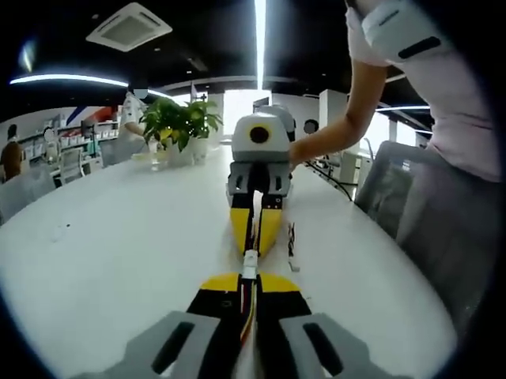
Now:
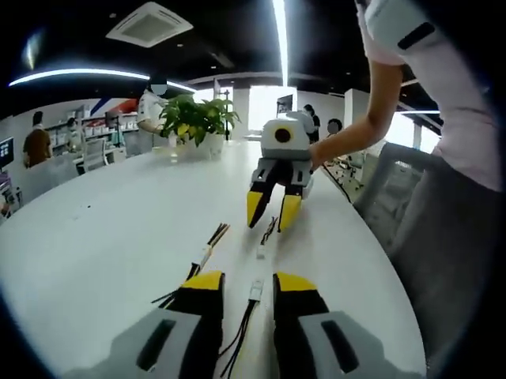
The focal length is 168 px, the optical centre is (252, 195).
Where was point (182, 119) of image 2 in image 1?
[164, 123]
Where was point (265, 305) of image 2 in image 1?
hidden
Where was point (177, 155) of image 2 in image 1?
[158, 162]
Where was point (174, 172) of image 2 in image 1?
[157, 180]
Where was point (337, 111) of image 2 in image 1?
[312, 112]
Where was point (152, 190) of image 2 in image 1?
[138, 200]
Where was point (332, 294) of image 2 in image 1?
[366, 289]
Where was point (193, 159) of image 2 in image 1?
[175, 165]
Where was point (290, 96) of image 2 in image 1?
[266, 99]
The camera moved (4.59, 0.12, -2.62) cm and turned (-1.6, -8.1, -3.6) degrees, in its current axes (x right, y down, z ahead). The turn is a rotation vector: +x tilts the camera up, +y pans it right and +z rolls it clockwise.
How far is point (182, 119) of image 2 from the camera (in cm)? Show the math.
Same point in image 1: (164, 123)
Lens distortion: too large to triangulate
Depth by eye ~ 62.6 cm
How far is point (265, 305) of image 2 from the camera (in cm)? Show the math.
Same point in image 1: hidden, so can't triangulate
Depth by eye ~ 12.8 cm
